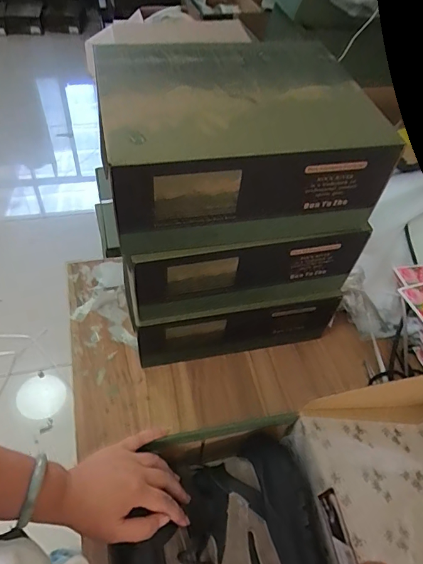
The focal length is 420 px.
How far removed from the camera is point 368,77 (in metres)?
1.018

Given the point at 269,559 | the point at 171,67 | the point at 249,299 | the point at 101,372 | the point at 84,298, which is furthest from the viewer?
the point at 84,298

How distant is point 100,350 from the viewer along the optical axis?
2.334ft

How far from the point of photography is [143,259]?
1.676 feet

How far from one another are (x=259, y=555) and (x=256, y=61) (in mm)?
594

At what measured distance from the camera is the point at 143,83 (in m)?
0.509

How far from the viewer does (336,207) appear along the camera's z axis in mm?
523

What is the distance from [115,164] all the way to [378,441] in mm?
474

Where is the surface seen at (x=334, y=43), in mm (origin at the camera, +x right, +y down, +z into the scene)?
(262, -511, 902)

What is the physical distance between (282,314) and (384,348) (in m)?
0.233

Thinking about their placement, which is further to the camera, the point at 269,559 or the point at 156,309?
the point at 156,309

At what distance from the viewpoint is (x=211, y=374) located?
0.710m

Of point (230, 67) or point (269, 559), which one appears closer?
point (269, 559)

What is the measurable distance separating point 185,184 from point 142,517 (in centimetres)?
34.9

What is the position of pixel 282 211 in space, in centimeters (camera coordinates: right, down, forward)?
(8.4, -8.3, 50.3)

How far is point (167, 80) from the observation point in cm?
51.3

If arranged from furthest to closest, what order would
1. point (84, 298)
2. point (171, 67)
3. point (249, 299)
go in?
point (84, 298) > point (249, 299) > point (171, 67)

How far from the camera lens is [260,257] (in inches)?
21.96

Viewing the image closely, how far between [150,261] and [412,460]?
42.8 centimetres

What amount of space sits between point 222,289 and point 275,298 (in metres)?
0.091

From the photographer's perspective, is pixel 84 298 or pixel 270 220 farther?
pixel 84 298

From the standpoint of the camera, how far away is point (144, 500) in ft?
1.455

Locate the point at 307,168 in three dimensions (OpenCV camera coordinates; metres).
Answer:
(0.106, -0.125, 0.462)
